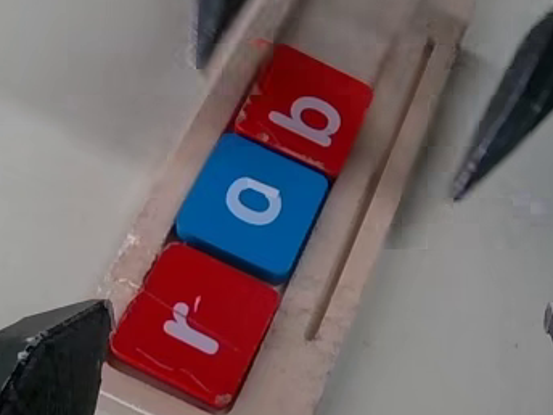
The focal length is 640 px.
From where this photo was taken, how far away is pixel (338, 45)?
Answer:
20 cm
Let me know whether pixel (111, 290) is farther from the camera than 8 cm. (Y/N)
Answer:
Y
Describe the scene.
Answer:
A worn wooden holder lies on a pale surface with three lettered tiles in it, two red and one blue. The tiles show the white lowercase letters b, o and r. Dark pointed gripper parts show at the edges of the view.
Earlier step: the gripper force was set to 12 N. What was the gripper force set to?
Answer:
12 N
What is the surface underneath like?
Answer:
A plain, pale grey surface.
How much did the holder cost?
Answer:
The photo can't tell me what it cost.
